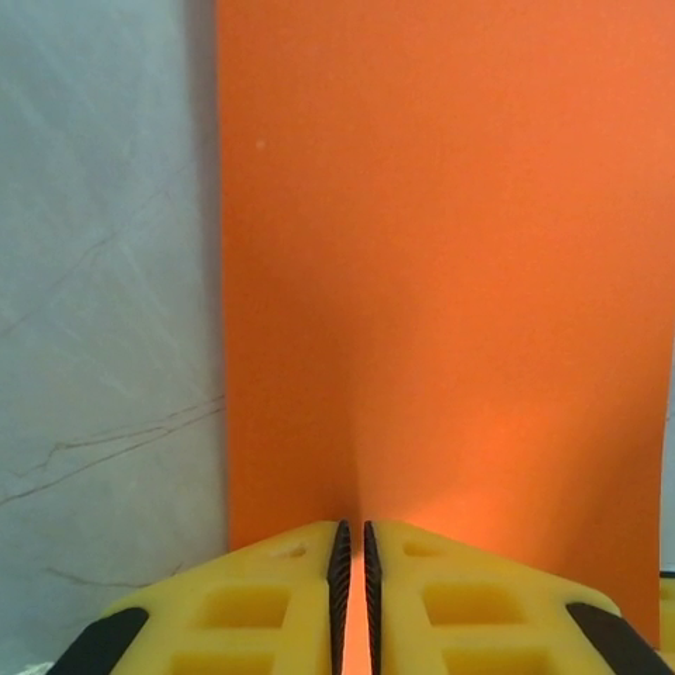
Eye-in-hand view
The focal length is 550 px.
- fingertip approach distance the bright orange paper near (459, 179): 13 millimeters
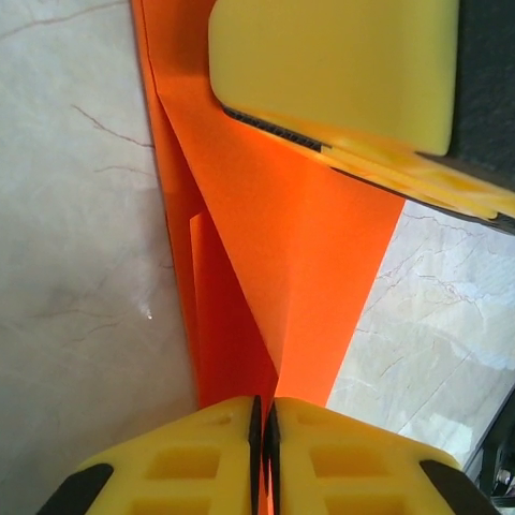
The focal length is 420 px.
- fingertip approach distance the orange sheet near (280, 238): 24 millimeters
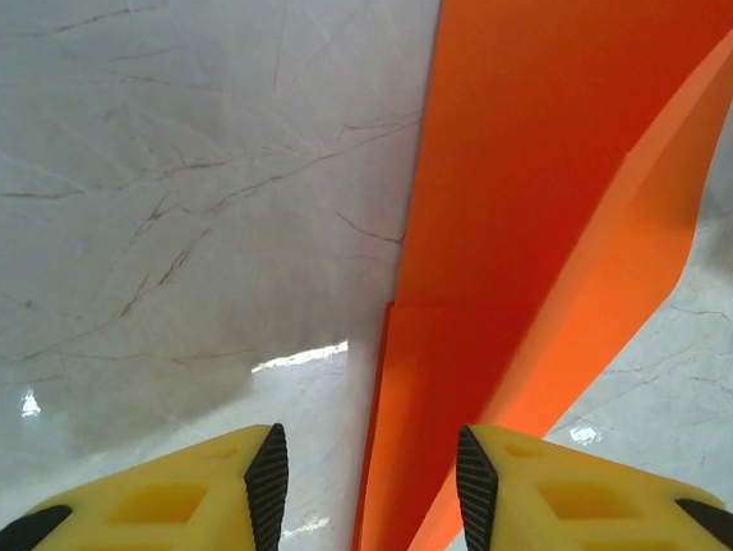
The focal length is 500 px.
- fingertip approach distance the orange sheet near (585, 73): 56 millimeters
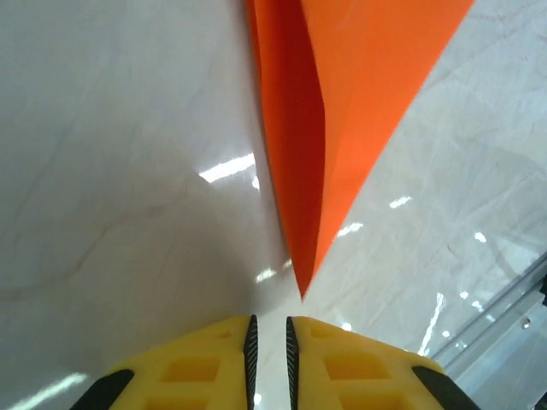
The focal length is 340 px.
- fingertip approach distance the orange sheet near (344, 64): 7 millimeters
